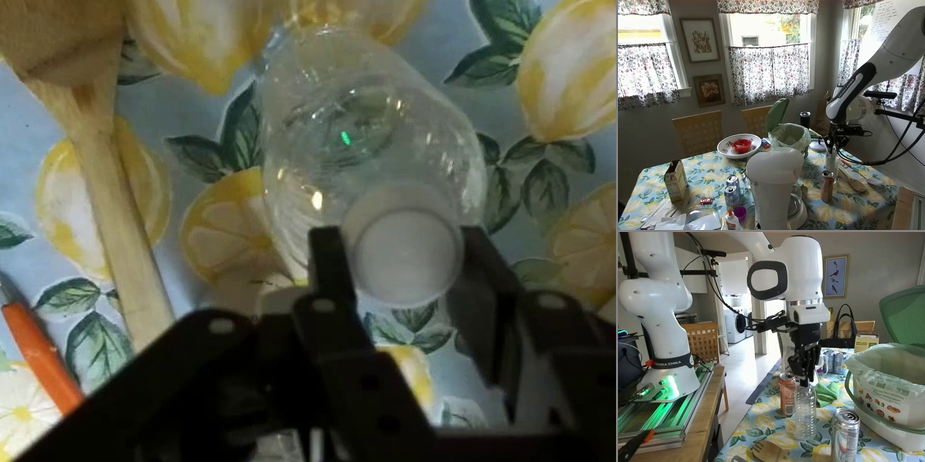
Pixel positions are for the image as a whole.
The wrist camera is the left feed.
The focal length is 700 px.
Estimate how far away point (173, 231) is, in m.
0.367
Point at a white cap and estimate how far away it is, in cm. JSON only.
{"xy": [406, 252], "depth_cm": 15.7}
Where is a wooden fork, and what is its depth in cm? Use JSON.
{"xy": [51, 3], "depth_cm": 31.8}
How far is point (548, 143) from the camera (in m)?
0.363
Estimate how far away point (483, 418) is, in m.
0.422
